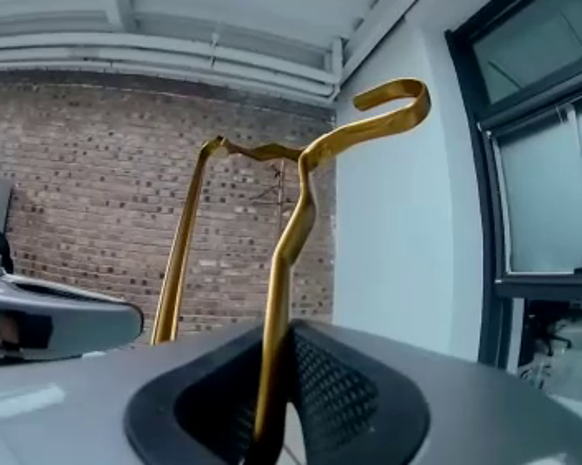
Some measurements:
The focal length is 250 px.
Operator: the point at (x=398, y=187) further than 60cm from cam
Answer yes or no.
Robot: Yes.
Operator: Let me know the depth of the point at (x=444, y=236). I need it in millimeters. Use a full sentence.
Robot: The point at (x=444, y=236) sits 993mm from the camera.
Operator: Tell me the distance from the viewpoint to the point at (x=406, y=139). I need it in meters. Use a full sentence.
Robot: The point at (x=406, y=139) appears at a camera distance of 1.229m.
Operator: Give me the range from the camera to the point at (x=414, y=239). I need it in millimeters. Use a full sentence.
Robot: From the lens, the point at (x=414, y=239) is about 1164mm away.
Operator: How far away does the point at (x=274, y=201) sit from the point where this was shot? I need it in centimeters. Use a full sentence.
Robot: Relative to the camera, the point at (x=274, y=201) sits at a depth of 184.9cm.
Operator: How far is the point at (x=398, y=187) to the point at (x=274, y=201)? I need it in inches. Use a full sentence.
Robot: The point at (x=274, y=201) lies at a distance from the point at (x=398, y=187) of about 35.6in.
